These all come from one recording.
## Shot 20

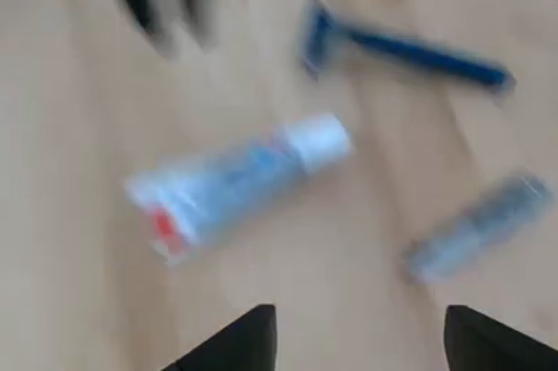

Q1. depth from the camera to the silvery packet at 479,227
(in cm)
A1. It's 22.9 centimetres away.

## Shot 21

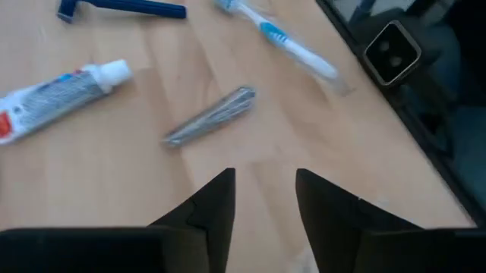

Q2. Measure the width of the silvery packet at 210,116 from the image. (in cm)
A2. 1.8 centimetres wide.

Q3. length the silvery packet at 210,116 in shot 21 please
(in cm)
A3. 8.1 centimetres end to end.

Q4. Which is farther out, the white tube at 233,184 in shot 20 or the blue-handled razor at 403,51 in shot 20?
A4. My answer is the blue-handled razor.

